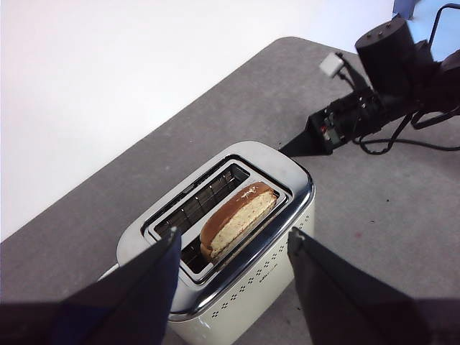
Prompt: Ignoring left-right and up-down, how far ahead of the fingers along the gripper's axis is the bread, in m? A rough figure will do.
Response: Around 0.21 m

Prompt: Do we move right or left to line up with the toaster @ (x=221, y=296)?
Response: Left

Prompt: Up or down in my own frame, to aim at the toaster?
Response: Down

Prompt: What is the depth gap between the gripper fingertips and the toaster, along the approach direction only, in m? A rough figure will do.
Response: Around 0.17 m

Prompt: pointing line of jaws within 0.046 m of the bread
Response: No

